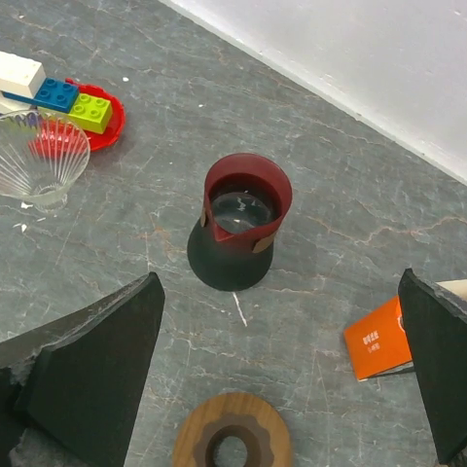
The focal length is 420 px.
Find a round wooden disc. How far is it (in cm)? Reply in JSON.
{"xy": [236, 415], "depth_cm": 36.2}
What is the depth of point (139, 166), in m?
0.476
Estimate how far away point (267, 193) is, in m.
0.374
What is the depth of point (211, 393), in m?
0.390
